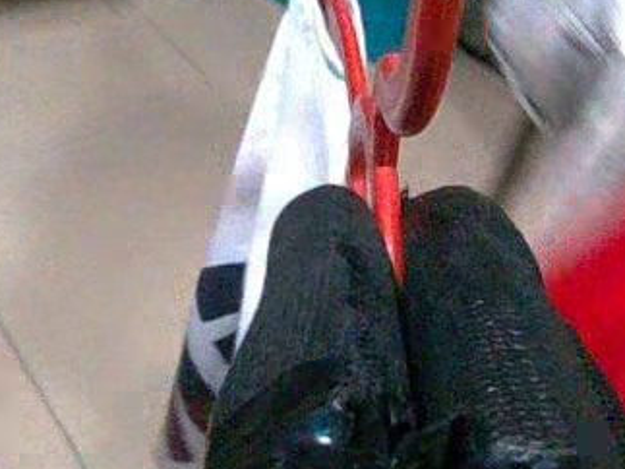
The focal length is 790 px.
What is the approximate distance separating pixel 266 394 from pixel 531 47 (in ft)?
1.57

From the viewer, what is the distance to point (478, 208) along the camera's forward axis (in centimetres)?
8.4

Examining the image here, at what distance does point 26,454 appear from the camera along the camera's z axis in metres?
0.94

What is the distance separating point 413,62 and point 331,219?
0.058 ft

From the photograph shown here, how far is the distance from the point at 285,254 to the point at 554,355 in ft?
0.09

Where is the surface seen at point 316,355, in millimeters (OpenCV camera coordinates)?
(0, 10, 65)

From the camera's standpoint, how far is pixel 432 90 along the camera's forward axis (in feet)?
0.26

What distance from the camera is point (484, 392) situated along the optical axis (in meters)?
0.06

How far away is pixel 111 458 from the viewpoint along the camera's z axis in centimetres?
94.6

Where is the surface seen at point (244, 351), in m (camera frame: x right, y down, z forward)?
(-0.006, 0.010, 0.069)

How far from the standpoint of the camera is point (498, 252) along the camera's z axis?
7.6 centimetres

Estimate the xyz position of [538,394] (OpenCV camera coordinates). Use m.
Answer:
(0.018, 0.012, 0.062)

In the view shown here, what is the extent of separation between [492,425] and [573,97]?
44.5cm

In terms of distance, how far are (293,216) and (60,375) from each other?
39.05 inches

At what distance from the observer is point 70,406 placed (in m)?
0.98

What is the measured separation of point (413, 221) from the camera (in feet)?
0.28

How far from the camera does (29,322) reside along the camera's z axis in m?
1.05
